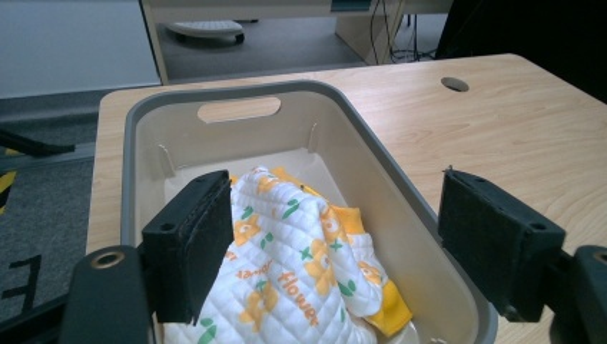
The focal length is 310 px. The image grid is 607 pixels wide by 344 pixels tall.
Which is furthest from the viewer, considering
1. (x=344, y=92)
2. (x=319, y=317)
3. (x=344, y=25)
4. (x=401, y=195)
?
(x=344, y=25)

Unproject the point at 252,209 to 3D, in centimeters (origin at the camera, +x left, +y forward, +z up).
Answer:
(4.2, 25.3, -3.1)

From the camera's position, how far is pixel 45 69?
4.109 feet

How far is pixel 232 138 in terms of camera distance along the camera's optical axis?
13.10 inches

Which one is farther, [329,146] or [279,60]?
[279,60]

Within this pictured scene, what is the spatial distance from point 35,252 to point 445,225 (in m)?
1.18

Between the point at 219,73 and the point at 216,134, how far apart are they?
1.44 meters

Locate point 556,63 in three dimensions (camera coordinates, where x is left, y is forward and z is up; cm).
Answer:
(-91.9, 112.2, 39.5)

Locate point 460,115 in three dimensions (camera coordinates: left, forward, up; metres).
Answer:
(-0.239, 0.474, 0.087)

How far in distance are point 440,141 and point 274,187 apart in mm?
285

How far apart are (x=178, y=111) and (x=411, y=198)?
0.722 feet

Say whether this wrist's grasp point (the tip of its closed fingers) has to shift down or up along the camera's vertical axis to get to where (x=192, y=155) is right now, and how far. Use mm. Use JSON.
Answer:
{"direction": "up", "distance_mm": 25}

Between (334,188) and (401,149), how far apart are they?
12.1 centimetres

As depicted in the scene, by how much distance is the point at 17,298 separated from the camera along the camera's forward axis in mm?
815

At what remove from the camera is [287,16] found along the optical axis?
142.8cm

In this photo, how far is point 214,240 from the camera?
0.08m

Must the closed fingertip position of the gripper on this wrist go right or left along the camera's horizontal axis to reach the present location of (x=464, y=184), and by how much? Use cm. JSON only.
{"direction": "right", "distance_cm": 3.6}

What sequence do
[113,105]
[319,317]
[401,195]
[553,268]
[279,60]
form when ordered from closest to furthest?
[553,268]
[319,317]
[401,195]
[113,105]
[279,60]

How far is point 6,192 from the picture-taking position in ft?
3.39

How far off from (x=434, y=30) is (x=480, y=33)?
0.73m

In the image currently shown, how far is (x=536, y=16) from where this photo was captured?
3.757 ft

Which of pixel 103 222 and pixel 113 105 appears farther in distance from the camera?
pixel 113 105

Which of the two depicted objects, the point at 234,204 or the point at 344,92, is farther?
the point at 344,92

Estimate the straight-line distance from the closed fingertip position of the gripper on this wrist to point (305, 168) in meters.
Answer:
0.24

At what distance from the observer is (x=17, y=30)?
44.90 inches

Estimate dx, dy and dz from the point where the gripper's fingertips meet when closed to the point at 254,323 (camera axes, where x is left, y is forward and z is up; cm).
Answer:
(3.7, 5.6, -7.5)

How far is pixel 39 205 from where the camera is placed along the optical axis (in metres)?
1.01
